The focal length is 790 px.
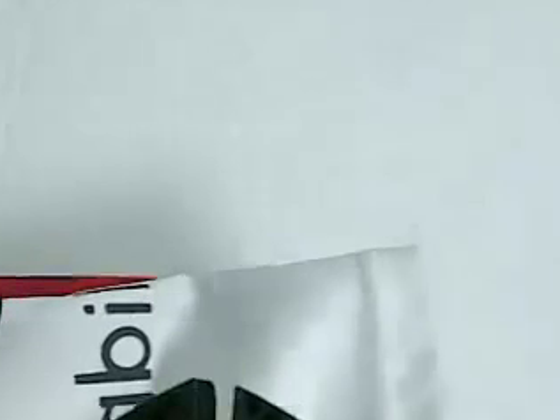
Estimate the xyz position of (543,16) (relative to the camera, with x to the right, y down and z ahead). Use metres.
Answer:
(0.104, -0.076, 0.330)

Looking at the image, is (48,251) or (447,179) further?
(447,179)

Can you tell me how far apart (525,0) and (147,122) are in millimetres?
164

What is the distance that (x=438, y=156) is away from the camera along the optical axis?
0.296 meters

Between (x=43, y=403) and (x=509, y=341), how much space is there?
7.25 inches

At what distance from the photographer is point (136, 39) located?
0.872ft

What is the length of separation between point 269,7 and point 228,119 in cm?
4.5

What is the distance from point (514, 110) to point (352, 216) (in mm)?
84

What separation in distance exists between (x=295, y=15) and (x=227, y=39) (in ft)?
0.093

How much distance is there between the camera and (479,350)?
28.2cm

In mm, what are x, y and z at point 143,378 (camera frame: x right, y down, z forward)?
(-30, 37, 171)

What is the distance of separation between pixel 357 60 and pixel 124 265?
114 millimetres

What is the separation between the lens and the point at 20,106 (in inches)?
9.71

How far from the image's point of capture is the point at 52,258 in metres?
0.238

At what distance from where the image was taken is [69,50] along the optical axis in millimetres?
257

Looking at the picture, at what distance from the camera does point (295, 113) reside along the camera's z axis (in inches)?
11.00

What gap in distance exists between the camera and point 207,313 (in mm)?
182

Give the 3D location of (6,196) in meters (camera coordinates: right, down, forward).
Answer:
(-0.082, -0.004, 0.238)

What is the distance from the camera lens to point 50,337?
163 millimetres
